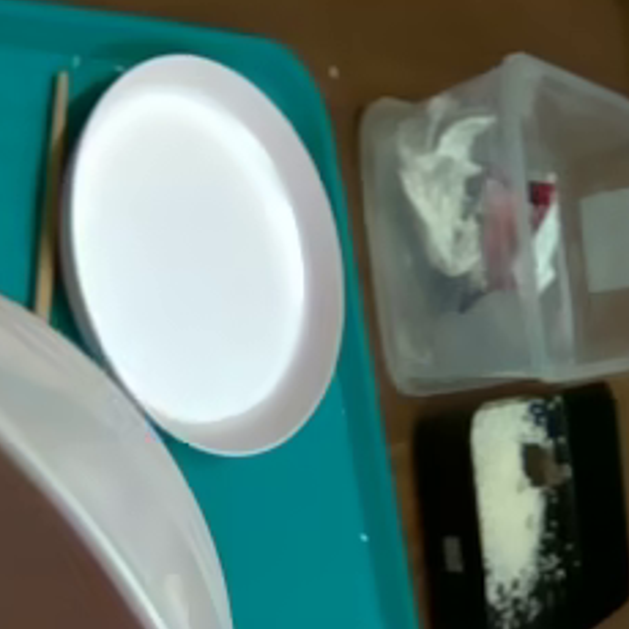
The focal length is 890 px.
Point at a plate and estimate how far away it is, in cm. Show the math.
Pixel: (198, 220)
Endpoints: (194, 57), (213, 450)
Apparent size = √((213 − 194)² + (450 − 57)²) = 393 px
Physical size ≈ 18.0 cm
Distance from the camera = focal length × physical size ÷ apparent size = 890 × 18.0 ÷ 393 = 40.8 cm
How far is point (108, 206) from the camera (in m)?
0.371
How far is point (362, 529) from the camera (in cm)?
51.7
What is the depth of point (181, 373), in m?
0.407
